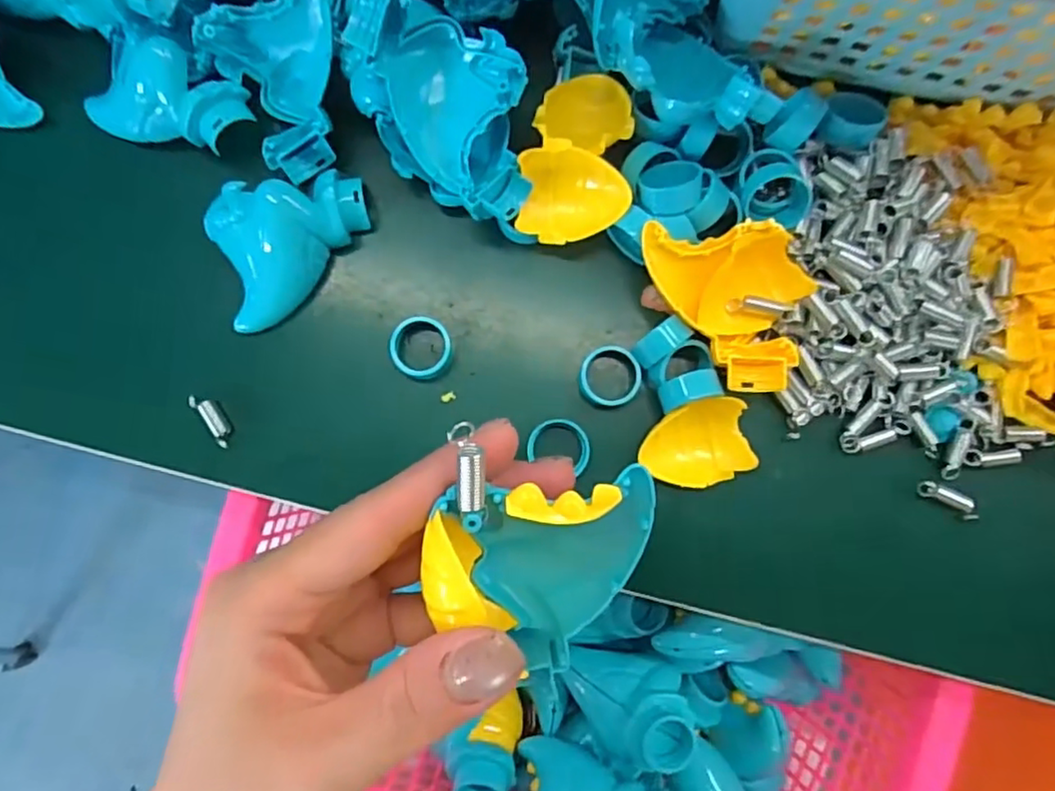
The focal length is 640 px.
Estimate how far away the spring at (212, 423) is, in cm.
27.1
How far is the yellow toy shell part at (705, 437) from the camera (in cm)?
26.3
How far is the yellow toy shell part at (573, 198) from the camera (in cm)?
25.9
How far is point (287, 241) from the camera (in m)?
0.255
